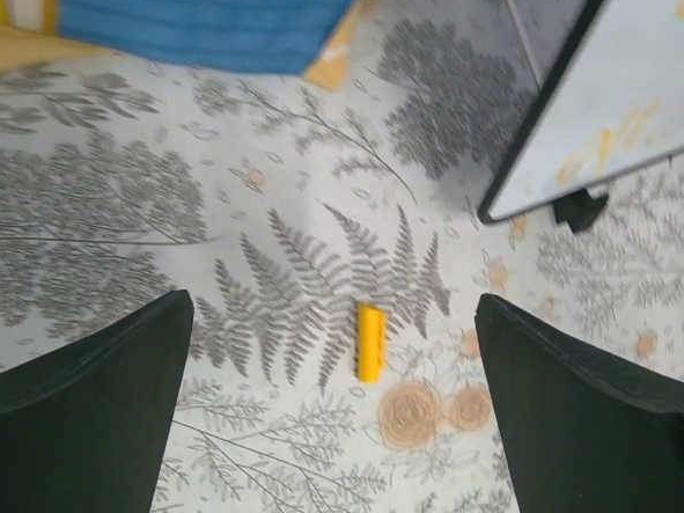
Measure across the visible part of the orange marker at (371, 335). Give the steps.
Actual size ~ 4.2 cm
Endpoints: (371, 305), (371, 382)
Size in the image = 382 - 305 = 77 px
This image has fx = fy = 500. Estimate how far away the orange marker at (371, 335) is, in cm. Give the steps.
Depth = focal length * actual size / size in the image = 500 * 4.2 / 77 = 27.3 cm
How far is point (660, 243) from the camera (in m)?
0.345
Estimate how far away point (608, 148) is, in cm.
25.9
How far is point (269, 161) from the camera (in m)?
0.257
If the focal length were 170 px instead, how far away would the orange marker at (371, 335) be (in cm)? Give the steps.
Depth = focal length * actual size / size in the image = 170 * 4.2 / 77 = 9.3 cm
